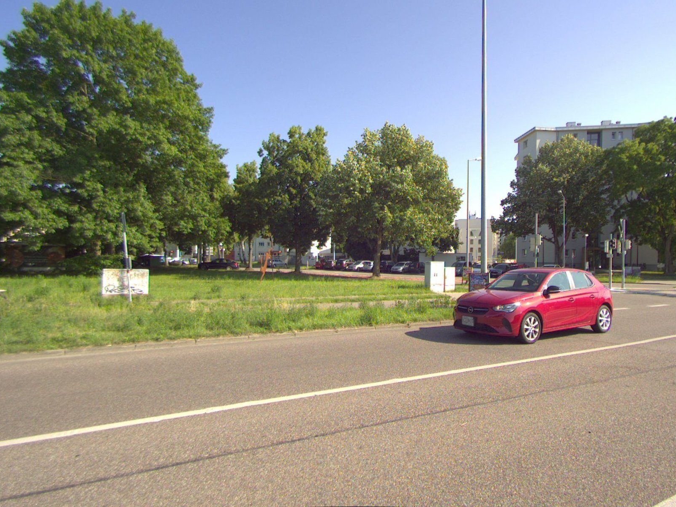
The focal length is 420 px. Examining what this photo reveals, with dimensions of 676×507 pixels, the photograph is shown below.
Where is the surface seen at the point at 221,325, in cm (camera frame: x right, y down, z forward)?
(-242, 144, 884)

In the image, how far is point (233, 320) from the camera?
884 cm

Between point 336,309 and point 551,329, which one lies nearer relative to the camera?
point 551,329

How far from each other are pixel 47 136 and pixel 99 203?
21.1 feet

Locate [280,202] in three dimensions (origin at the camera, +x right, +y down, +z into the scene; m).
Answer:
(-5.01, -4.29, 36.88)

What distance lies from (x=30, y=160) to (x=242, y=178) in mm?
20104

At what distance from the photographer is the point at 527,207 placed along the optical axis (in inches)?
2062

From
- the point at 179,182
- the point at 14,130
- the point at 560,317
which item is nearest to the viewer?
the point at 560,317

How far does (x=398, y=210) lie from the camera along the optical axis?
28.1m

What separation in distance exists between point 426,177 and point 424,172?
4.20 m

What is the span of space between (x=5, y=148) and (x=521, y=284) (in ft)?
111

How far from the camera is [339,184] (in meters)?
29.8

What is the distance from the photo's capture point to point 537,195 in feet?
167

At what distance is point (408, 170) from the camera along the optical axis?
96.4 ft

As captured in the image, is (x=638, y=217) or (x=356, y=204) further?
(x=638, y=217)

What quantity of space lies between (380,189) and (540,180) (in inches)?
1580

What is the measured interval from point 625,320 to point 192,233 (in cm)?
3545

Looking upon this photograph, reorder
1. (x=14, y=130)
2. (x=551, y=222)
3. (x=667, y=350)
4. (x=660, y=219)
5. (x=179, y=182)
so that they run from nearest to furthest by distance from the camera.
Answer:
(x=667, y=350) < (x=14, y=130) < (x=179, y=182) < (x=660, y=219) < (x=551, y=222)

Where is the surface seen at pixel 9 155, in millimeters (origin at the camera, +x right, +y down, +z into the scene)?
(-22103, -6351, 29427)

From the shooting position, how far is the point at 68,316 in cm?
895

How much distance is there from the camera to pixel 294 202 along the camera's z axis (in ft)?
124

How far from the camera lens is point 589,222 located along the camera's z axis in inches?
2317

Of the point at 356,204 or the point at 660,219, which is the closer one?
the point at 356,204
